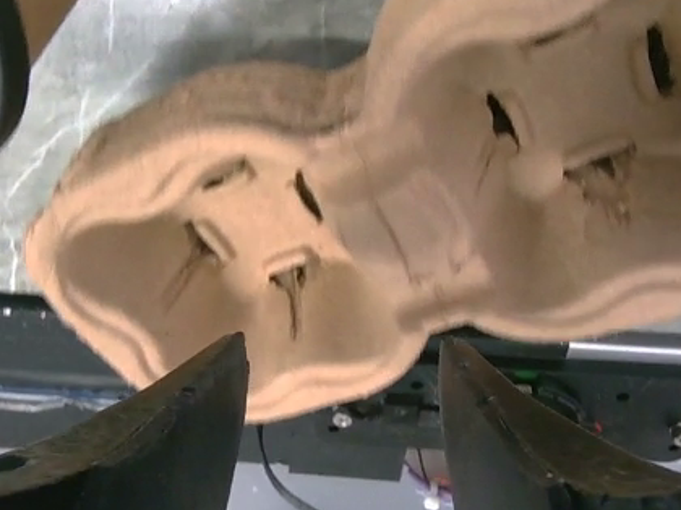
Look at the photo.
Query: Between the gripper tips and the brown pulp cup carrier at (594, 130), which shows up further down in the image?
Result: the gripper tips
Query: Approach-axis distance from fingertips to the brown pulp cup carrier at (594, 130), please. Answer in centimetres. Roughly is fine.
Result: 7 centimetres
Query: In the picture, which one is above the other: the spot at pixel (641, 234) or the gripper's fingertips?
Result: the spot at pixel (641, 234)
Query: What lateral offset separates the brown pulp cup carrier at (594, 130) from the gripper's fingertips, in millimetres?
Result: right by 73 millimetres
